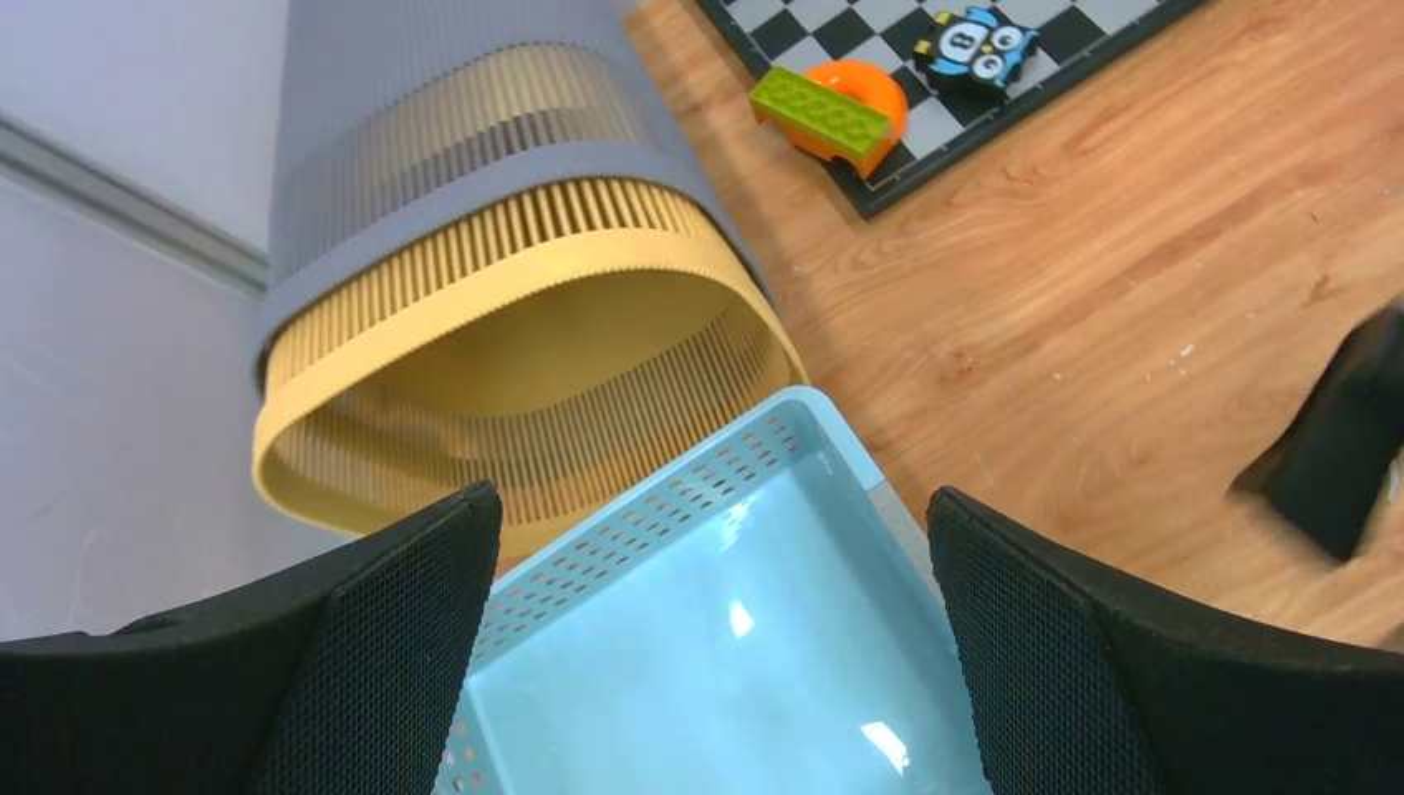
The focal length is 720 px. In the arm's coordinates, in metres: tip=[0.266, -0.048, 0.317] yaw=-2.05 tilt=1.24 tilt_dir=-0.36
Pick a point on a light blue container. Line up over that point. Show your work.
Light blue container: pixel (714, 653)
Going straight down, the gripper lands at: (877, 604)
Gap right in the picture ≈ -0.095 m
Gap up in the picture ≈ -0.027 m
Picture right, in the arm's axes = (cos(yaw), sin(yaw)) = (cos(-2.05), sin(-2.05)) = (-0.461, -0.887)
Picture up, in the arm's axes = (-sin(yaw), cos(yaw)) = (0.887, -0.461)
Move = gap right × picture right + gap up × picture up = -0.095 × (-0.461, -0.887) + (-0.027) × (0.887, -0.461) = (0.020, 0.097) m
Target = tip + move = (0.266, -0.048) + (0.020, 0.097) = (0.286, 0.049) m
Distance to move = √(0.020² + 0.097²) = 0.099 m
Already lined up (within 0.02 m)? 0.099 ≥ 0.02, so no
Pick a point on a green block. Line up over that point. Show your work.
Green block: pixel (792, 98)
Going straight down, the gripper lands at: (877, 604)
Gap right in the picture ≈ -0.032 m
Gap up in the picture ≈ 0.328 m
Picture right, in the arm's axes = (cos(yaw), sin(yaw)) = (cos(-2.05), sin(-2.05)) = (-0.461, -0.887)
Picture up, in the arm's axes = (-sin(yaw), cos(yaw)) = (0.887, -0.461)
Move = gap right × picture right + gap up × picture up = -0.032 × (-0.461, -0.887) + 0.328 × (0.887, -0.461) = (0.306, -0.123) m
Target = tip + move = (0.266, -0.048) + (0.306, -0.123) = (0.572, -0.171) m
Distance to move = √(0.306² + (-0.123)²) = 0.330 m
Already lined up (within 0.02 m)? 0.330 ≥ 0.02, so no
